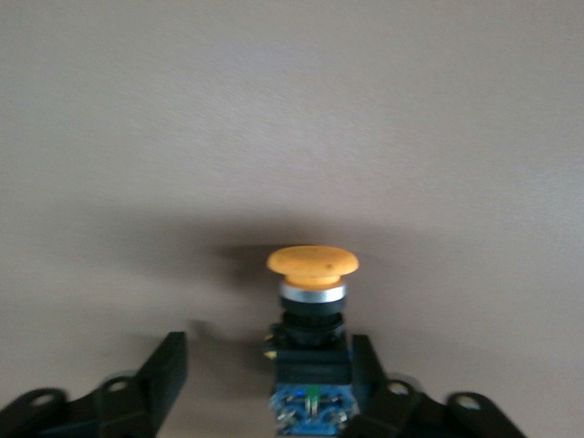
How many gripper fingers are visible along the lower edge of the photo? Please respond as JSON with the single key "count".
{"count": 2}

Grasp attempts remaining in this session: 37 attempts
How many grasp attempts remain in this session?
37 attempts

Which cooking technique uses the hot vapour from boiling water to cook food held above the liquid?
Steaming

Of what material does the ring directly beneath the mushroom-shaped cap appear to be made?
Shiny metal

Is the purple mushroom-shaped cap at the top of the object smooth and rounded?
The mushroom-shaped cap is rounded, but it is yellow-orange rather than purple.

depth from camera for the button at x=312, y=265
Report lengths in millimeters.
Approx. 143 millimeters

